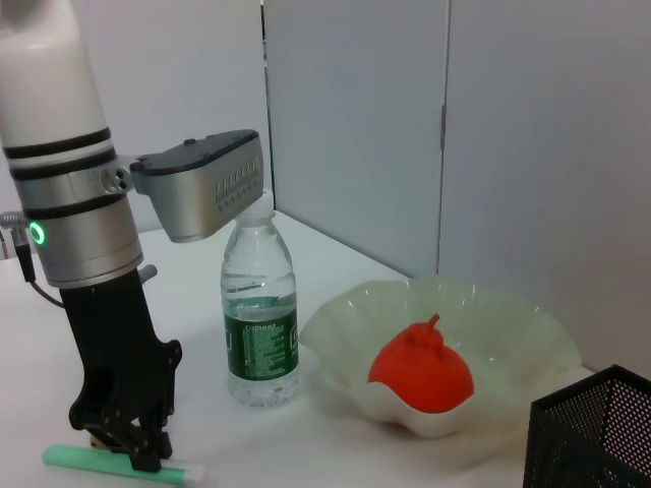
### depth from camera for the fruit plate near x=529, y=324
21.2 in

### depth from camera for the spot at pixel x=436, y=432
17.6 in

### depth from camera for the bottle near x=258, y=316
18.8 in

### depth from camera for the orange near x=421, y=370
18.2 in

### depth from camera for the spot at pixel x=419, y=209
28.1 in

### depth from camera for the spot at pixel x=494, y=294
22.7 in

